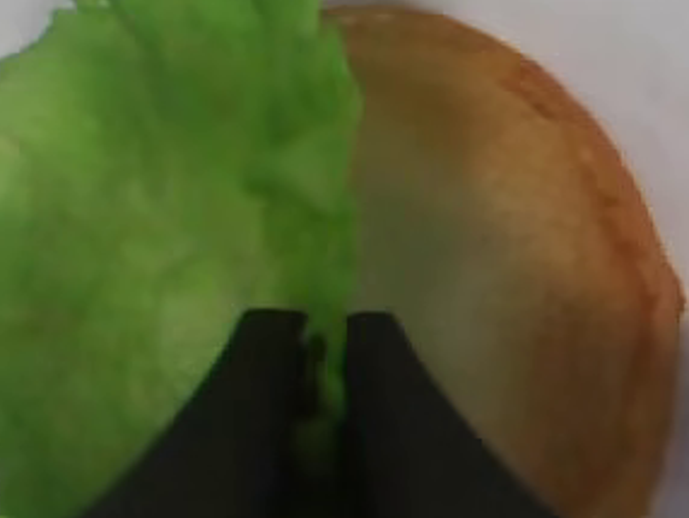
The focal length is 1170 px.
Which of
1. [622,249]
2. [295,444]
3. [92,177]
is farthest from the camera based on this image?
[92,177]

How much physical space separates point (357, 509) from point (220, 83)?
7.0cm

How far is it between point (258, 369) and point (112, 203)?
0.216ft

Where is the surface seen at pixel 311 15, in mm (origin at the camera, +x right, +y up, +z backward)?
(-4, 30, -142)

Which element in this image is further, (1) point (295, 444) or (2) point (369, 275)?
(2) point (369, 275)

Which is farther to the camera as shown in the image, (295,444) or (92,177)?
(92,177)

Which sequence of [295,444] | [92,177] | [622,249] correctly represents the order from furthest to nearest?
[92,177], [622,249], [295,444]

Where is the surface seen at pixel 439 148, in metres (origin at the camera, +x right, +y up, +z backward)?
(0.012, 0.013, -0.142)

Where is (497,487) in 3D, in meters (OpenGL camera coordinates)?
(0.011, -0.016, -0.086)

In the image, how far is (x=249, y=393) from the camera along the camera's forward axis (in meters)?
0.099

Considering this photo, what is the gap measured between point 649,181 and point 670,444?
33 millimetres

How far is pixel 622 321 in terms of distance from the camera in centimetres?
13.6

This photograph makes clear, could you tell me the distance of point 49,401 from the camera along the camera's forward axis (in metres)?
0.172

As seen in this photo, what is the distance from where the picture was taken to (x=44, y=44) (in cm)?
16.4

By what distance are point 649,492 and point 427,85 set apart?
0.056 meters

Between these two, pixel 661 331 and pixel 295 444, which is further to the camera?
pixel 661 331

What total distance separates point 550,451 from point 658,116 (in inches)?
1.69

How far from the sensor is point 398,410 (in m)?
0.097

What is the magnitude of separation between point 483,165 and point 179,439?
62mm

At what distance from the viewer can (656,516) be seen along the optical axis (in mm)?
154

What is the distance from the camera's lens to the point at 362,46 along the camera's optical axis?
14.7 centimetres

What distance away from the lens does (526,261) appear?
0.139 meters

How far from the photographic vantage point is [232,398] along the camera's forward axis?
0.098m
